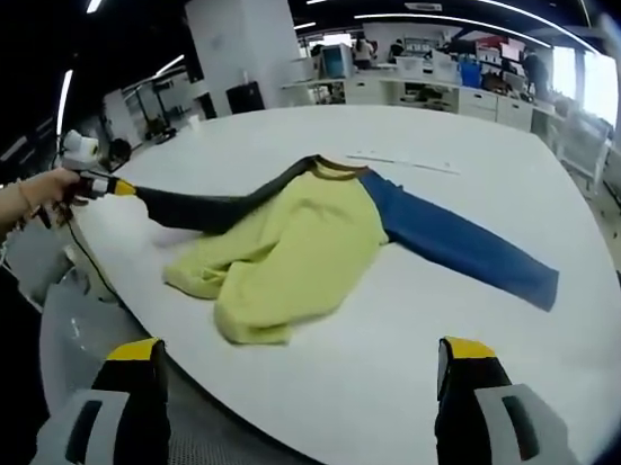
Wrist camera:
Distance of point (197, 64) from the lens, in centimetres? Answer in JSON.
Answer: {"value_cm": 251.5}
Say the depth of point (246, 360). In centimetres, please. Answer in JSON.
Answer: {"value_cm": 24.2}
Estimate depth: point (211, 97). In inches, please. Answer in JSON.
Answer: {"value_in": 111.6}
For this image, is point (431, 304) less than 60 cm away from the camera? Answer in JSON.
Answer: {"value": true}
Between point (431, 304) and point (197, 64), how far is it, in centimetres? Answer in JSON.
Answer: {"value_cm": 380.4}
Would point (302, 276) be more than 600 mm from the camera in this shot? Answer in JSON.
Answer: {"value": false}
